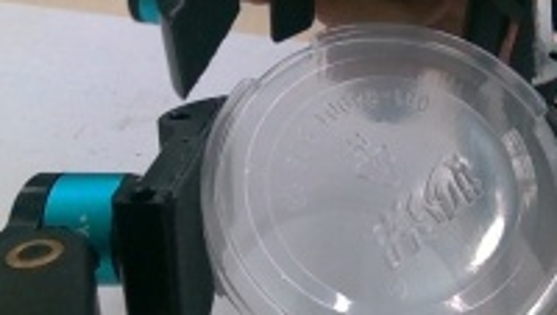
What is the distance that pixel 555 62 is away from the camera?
0.422 ft

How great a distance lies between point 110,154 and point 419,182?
311 millimetres

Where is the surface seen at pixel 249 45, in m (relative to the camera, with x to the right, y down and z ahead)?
(-0.024, -0.095, 0.513)

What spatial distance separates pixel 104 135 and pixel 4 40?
0.518 ft

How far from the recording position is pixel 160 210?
0.245 ft

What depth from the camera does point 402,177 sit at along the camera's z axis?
3.58 inches

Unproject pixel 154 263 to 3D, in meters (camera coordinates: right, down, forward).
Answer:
(-0.015, 0.013, 0.077)

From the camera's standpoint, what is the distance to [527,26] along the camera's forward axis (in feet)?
0.470

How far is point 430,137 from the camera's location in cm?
9.2

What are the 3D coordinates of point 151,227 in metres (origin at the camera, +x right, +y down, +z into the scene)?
(-0.015, 0.008, 0.075)

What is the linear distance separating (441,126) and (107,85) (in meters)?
0.383

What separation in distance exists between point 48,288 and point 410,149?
5.4cm

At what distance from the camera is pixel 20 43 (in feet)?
1.588

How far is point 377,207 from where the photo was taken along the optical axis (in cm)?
9.0

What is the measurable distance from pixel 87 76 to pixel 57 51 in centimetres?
4.8

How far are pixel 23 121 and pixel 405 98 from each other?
14.00 inches

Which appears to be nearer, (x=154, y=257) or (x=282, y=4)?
(x=154, y=257)

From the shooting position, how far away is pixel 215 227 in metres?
0.086

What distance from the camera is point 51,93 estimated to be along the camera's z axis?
42.8 cm

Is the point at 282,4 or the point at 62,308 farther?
the point at 282,4
